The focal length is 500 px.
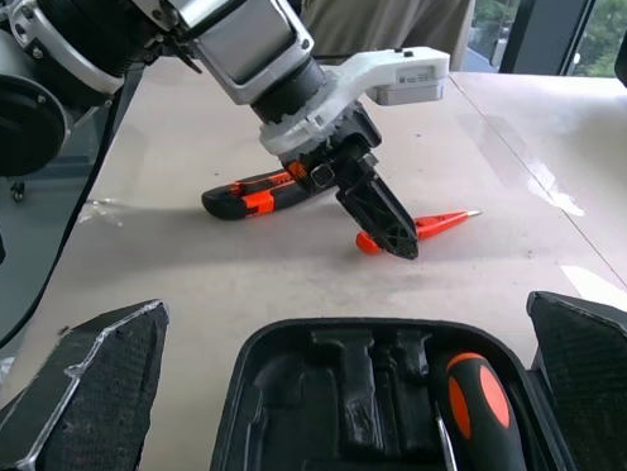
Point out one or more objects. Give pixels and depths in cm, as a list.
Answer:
- person (407, 5): 91.2 cm

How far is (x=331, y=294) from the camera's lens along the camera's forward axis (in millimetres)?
308

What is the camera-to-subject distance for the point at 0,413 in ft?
0.20

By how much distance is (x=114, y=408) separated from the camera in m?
0.07

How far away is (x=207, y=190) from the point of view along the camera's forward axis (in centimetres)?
39.3

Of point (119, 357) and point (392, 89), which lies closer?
point (119, 357)

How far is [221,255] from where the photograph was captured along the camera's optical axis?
331 mm

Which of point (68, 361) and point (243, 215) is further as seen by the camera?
point (243, 215)

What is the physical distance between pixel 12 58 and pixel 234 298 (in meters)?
0.18

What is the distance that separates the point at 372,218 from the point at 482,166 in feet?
0.64

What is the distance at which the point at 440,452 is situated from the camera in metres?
0.22

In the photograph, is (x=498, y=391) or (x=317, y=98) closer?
(x=498, y=391)

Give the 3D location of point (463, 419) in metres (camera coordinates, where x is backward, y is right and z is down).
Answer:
(-0.223, 0.068, 0.083)

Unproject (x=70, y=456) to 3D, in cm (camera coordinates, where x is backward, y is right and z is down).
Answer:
(-6.0, -3.0, 2.8)

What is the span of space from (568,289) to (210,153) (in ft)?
0.99

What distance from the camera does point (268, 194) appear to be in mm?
372

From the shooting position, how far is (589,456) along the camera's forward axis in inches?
3.09

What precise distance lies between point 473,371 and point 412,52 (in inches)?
7.31
